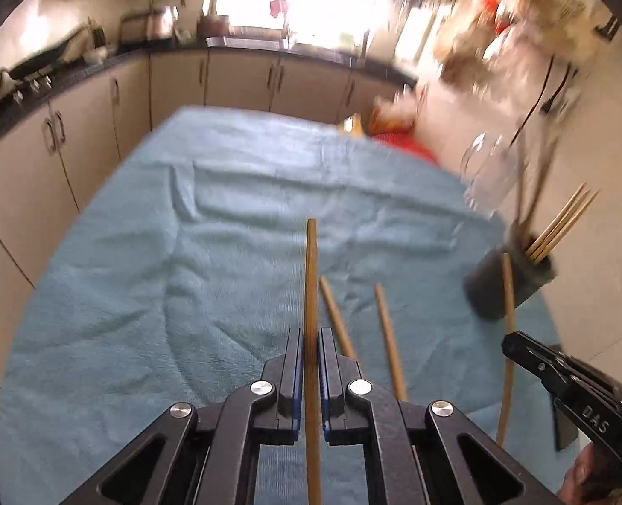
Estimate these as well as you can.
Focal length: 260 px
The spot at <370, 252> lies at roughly 0.277m from the camera.
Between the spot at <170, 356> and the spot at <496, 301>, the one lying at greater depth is the spot at <496, 301>.
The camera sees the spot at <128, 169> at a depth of 0.272m.
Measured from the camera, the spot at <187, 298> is 0.189m away.
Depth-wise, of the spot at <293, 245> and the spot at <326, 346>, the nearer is the spot at <326, 346>.
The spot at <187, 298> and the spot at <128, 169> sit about 0.220m from each other.
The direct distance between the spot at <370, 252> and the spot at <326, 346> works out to 0.187m.
